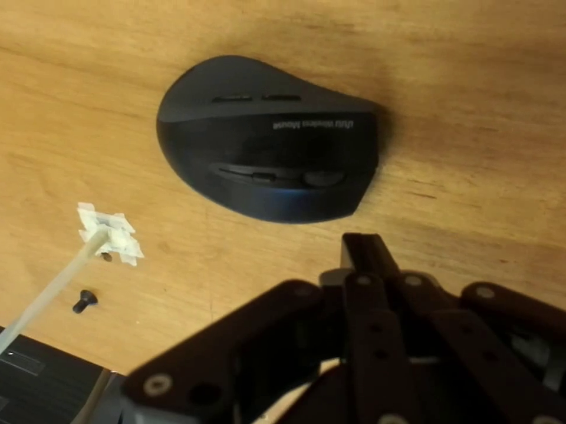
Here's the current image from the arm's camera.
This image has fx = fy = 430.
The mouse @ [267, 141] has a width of 6.1 cm.
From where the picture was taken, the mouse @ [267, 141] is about 16.4 cm away.
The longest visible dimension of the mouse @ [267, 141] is 9.6 cm.
